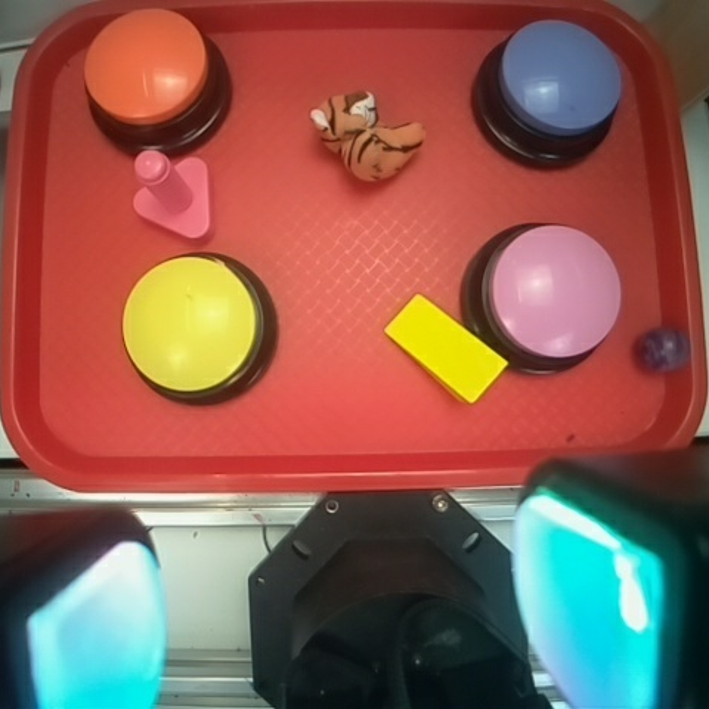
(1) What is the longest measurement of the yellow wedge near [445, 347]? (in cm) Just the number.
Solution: 6.5
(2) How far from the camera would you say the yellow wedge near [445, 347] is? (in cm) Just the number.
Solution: 26.9
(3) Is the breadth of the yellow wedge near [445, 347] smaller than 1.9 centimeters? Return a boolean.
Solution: false
